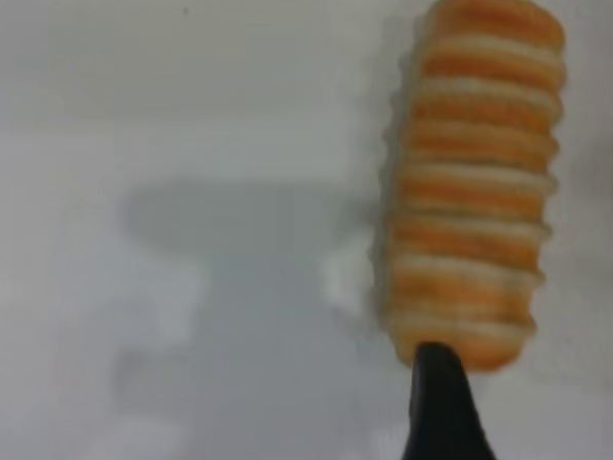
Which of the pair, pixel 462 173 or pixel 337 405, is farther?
pixel 337 405

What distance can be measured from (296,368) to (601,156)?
16.5 centimetres

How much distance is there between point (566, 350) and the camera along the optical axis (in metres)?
0.279

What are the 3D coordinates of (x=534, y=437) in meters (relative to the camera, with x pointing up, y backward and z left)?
(-0.091, -0.276, -0.100)

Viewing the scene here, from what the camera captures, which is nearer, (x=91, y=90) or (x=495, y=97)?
(x=495, y=97)

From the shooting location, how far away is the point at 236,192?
268 millimetres

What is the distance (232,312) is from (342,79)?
4.36 inches

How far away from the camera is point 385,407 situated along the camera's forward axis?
0.888 feet

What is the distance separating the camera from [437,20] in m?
0.256

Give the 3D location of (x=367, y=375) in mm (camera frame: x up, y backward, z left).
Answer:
(-63, -271, -26)

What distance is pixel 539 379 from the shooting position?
0.278 meters

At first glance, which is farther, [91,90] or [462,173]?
[91,90]

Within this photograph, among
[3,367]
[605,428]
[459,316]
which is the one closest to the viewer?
[459,316]

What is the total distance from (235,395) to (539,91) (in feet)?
0.564

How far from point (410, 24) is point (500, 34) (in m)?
0.048

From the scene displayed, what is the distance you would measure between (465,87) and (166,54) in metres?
0.123

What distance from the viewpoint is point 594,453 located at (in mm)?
279

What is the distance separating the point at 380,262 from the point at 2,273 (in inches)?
6.08

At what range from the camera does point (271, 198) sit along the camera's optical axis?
27.0 centimetres

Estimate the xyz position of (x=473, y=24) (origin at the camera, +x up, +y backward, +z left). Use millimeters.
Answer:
(79, -246, -64)

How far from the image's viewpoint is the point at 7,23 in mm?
262

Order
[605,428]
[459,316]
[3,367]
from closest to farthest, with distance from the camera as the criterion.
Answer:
1. [459,316]
2. [3,367]
3. [605,428]

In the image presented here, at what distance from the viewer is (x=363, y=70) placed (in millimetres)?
276
